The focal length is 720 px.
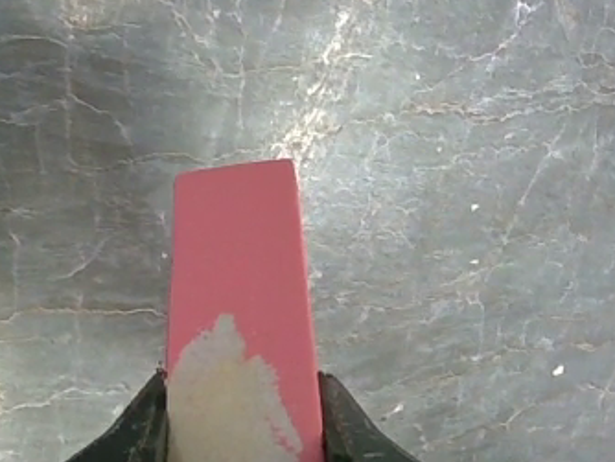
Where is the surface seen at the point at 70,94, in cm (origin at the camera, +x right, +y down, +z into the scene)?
(-5.7, -3.3, 17.4)

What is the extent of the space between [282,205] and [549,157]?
160 mm

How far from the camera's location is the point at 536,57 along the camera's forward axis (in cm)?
24.3

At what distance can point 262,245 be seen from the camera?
13.7 cm

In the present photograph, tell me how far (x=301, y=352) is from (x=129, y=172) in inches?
3.54

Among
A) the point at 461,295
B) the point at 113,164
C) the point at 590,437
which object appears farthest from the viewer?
the point at 590,437

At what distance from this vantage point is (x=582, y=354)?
0.361 metres

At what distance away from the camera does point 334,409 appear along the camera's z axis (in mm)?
122

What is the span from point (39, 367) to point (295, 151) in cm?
9.9

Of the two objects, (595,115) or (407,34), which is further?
(595,115)

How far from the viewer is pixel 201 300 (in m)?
0.129

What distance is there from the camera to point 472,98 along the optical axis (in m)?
0.239

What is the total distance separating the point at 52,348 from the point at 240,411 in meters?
0.110

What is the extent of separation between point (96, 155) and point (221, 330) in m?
0.080

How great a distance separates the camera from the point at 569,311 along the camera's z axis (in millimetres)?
334

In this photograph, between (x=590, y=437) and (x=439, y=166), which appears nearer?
(x=439, y=166)

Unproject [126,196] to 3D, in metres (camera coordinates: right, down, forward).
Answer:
(-0.049, -0.009, 0.195)

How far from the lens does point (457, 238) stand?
270 millimetres

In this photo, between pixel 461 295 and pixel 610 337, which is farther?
pixel 610 337

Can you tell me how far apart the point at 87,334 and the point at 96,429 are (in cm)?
4.1

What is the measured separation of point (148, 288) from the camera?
21.3cm

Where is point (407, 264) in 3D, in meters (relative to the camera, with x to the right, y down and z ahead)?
(0.036, 0.012, 0.264)

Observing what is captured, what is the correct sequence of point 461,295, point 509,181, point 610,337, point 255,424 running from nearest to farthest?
point 255,424
point 509,181
point 461,295
point 610,337
